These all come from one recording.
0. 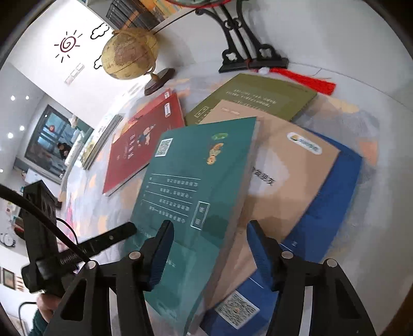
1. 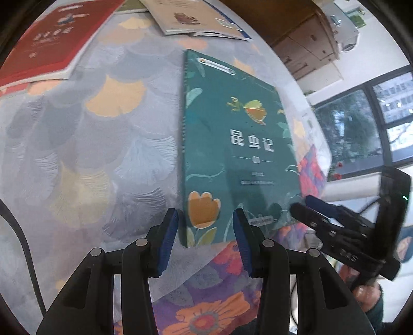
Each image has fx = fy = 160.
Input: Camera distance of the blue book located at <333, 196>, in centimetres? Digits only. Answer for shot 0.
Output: 10.1
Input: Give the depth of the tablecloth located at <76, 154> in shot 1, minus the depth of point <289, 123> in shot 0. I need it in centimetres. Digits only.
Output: -4.9
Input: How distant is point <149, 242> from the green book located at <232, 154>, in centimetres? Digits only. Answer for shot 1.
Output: 11.8
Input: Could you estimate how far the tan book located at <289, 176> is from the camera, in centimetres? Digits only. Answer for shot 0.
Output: 12.6
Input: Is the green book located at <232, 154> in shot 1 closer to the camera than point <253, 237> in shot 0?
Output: No
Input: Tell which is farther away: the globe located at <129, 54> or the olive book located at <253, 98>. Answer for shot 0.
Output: globe
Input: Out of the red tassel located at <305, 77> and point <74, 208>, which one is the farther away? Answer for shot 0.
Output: point <74, 208>
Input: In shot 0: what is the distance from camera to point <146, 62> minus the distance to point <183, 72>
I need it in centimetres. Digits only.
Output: -6.6
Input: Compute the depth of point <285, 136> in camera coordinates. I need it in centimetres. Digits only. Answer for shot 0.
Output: 14.0
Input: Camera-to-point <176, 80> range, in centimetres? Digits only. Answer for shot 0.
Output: 40.3
